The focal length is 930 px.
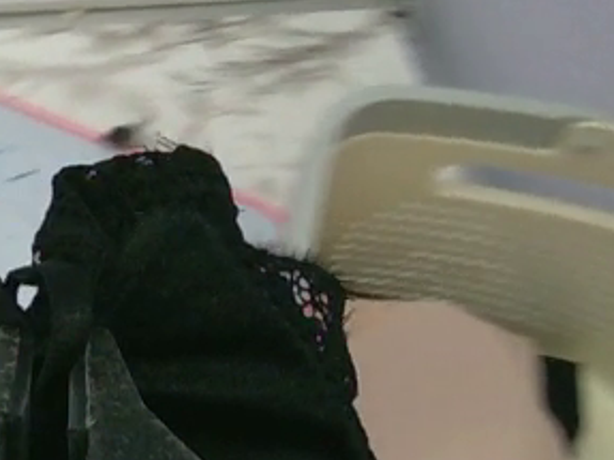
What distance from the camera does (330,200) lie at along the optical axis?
1.586 ft

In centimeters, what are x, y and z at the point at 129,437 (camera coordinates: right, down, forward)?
(-1.8, 2.1, 9.4)

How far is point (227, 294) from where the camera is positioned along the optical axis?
152 millimetres

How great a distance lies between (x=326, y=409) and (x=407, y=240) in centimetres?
37.1

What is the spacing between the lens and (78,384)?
0.112 m

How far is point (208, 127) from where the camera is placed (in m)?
0.652

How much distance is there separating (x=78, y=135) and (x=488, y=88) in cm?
32.8

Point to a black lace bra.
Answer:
[212,330]

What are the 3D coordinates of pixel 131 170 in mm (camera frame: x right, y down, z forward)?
(-30, -10, 155)

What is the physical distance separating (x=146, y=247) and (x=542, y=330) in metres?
0.460

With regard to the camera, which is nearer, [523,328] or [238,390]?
[238,390]

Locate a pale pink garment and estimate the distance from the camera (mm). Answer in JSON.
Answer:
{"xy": [450, 394], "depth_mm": 486}

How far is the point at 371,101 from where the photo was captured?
1.418 ft

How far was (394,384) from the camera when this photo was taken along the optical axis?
0.478m

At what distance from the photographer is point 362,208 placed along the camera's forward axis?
19.47 inches

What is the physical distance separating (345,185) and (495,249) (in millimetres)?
99

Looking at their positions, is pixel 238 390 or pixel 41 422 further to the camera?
pixel 238 390

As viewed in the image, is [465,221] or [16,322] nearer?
[16,322]

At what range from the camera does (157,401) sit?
0.143 metres
